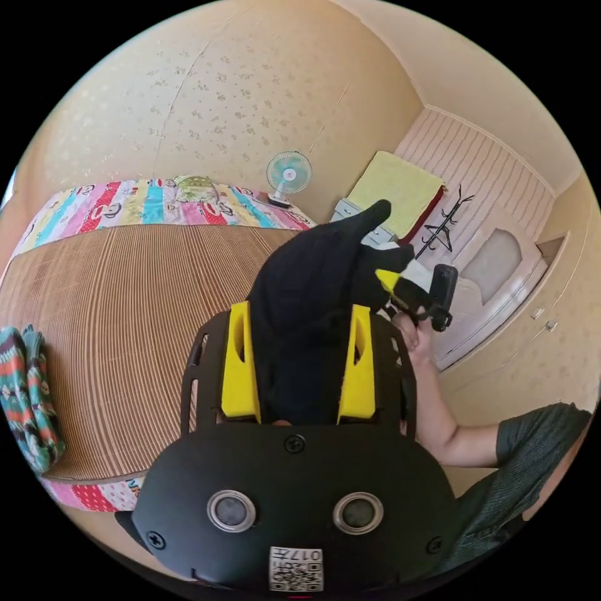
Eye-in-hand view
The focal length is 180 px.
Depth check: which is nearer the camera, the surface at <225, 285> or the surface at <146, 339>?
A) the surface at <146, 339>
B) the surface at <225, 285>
A
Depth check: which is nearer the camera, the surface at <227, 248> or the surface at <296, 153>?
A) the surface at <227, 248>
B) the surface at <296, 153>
A
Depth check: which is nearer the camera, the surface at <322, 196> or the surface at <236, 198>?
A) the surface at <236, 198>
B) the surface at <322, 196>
A
